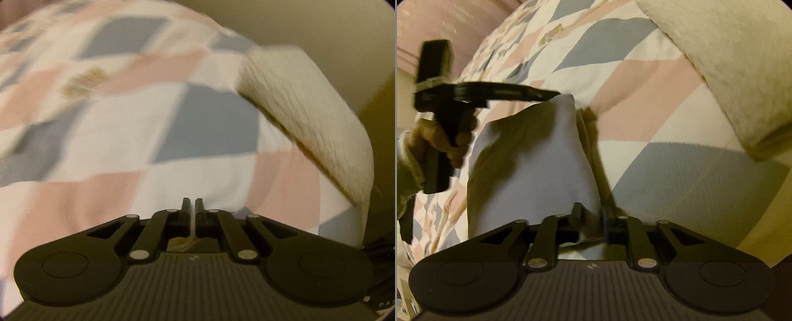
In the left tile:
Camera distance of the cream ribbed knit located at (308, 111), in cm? I'd estimate 21.2 centimeters.
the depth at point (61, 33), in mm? Estimated at 253 millimeters.
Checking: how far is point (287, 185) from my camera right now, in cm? It's about 21.6 centimeters away.
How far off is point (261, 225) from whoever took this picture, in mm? Looks like 83 millimeters.
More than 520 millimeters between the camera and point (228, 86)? nope
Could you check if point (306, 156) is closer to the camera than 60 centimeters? yep
